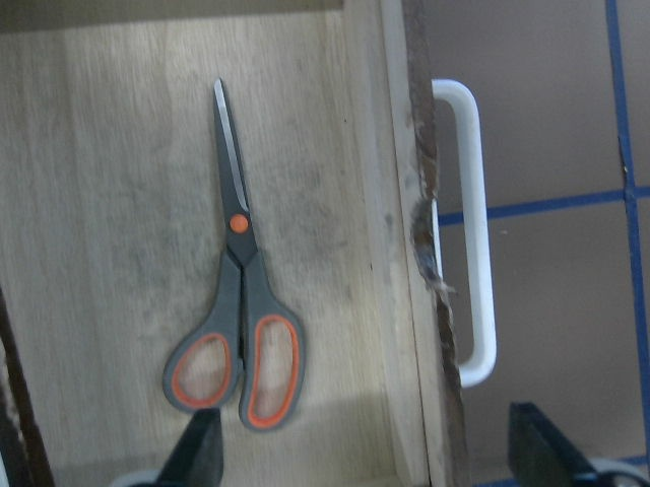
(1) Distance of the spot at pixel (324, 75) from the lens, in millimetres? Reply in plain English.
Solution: Roughly 271 millimeters from the viewpoint.
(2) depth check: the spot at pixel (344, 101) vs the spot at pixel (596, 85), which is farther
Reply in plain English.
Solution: The spot at pixel (596, 85) is more distant.
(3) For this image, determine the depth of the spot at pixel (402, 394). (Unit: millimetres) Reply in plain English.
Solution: 273 millimeters.
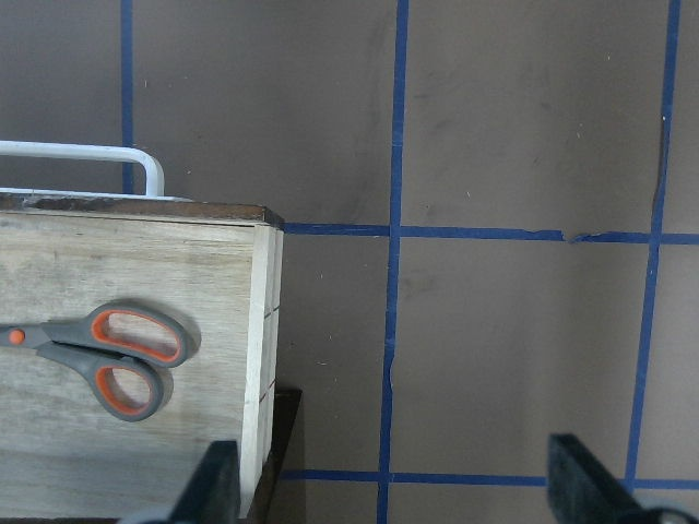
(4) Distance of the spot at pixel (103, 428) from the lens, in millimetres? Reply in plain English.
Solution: Roughly 359 millimeters from the viewpoint.
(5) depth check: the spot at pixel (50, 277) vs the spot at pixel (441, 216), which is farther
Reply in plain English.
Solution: The spot at pixel (441, 216) is more distant.
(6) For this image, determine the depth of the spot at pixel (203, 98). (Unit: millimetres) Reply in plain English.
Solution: 454 millimeters.
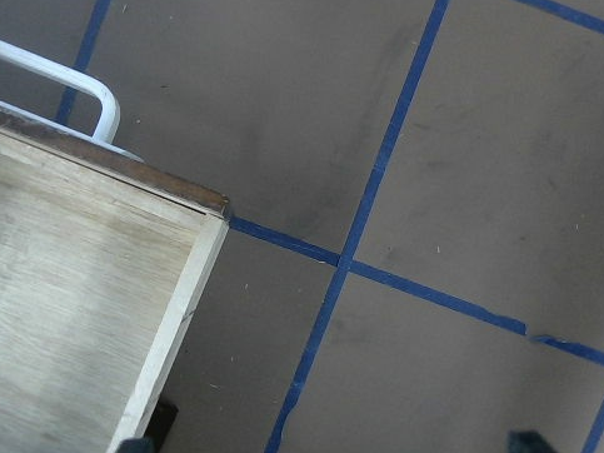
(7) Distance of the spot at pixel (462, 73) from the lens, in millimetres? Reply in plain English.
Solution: Roughly 455 millimeters from the viewpoint.
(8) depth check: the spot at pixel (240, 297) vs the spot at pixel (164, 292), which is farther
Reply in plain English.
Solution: The spot at pixel (240, 297) is more distant.
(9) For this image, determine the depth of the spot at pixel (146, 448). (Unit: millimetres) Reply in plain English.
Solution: 136 millimeters.
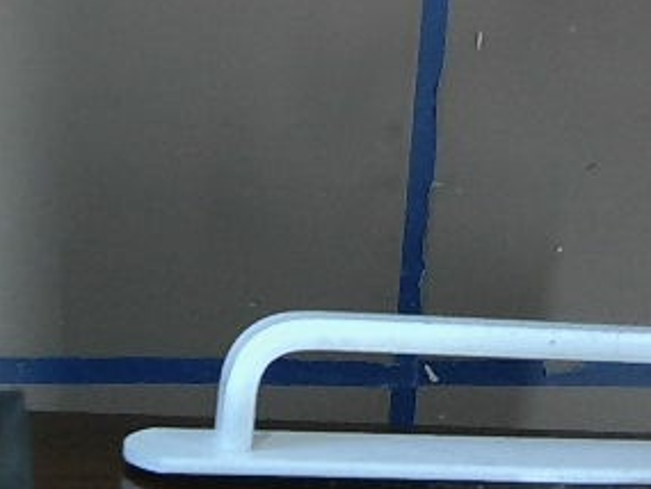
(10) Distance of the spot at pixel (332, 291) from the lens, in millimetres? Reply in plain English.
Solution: Roughly 402 millimeters from the viewpoint.
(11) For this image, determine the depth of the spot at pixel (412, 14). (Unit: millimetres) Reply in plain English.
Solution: 387 millimeters.
